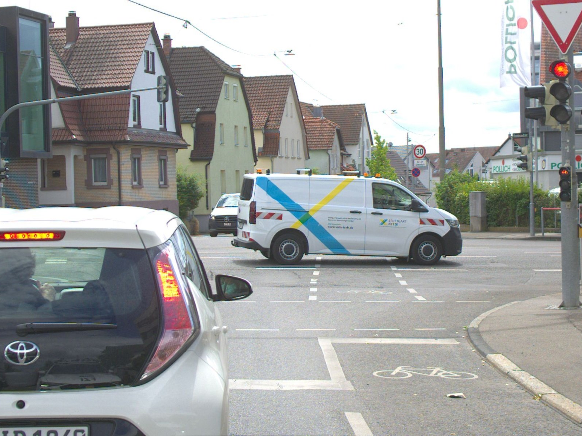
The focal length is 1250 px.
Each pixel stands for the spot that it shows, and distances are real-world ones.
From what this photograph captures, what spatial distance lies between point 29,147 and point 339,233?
27481mm

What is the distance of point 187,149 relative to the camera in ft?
227

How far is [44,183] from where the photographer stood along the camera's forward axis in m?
53.5

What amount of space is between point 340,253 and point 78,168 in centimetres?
3601

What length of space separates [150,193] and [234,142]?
14.4 meters

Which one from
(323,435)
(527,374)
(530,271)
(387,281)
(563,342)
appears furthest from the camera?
(530,271)

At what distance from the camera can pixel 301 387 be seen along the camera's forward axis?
10.0 meters

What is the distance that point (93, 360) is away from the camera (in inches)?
193

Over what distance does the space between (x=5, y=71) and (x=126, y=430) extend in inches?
1862

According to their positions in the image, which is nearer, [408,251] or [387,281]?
[387,281]

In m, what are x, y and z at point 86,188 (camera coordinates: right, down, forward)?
(-10.22, -1.50, 62.10)

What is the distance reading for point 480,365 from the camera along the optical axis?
11.7 metres

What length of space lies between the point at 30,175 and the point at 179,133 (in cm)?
1621

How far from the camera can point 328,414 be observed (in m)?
8.73

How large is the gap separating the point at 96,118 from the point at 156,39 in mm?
5525

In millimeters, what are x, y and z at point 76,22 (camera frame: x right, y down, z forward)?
(-11287, -10246, 65478)

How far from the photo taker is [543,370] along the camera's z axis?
35.7 feet

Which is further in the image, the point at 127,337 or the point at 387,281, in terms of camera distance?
the point at 387,281

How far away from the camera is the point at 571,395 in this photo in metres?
9.62

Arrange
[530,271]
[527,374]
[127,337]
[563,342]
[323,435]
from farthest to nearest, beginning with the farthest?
[530,271] > [563,342] > [527,374] > [323,435] > [127,337]

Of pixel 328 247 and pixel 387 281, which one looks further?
pixel 328 247

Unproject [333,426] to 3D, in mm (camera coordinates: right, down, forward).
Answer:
(281, 1381, 8313)

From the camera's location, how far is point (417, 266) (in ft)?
88.5
